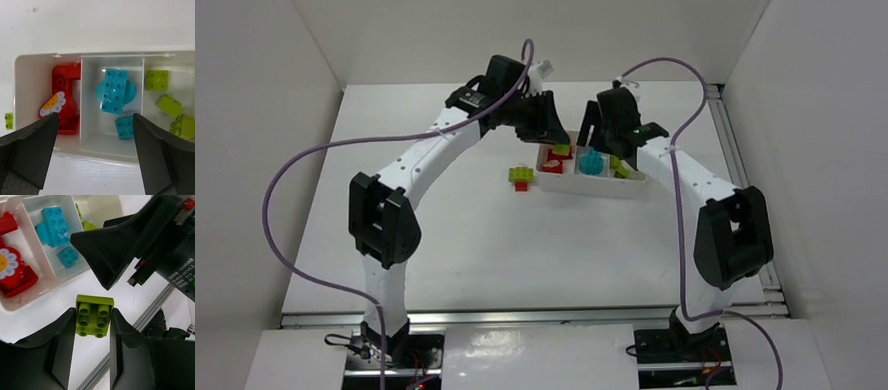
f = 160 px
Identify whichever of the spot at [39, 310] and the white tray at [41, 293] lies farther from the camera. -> spot at [39, 310]
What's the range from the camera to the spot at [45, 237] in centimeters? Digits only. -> 28.4
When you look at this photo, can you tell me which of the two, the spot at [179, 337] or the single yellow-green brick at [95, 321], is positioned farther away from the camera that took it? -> spot at [179, 337]
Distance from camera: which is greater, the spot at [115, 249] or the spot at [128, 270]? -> spot at [128, 270]
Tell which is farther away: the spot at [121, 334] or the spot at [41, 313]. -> spot at [41, 313]
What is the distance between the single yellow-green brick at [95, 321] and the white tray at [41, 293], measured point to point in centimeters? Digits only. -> 16.8
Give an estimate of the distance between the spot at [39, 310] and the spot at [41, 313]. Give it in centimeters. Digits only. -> 0.8
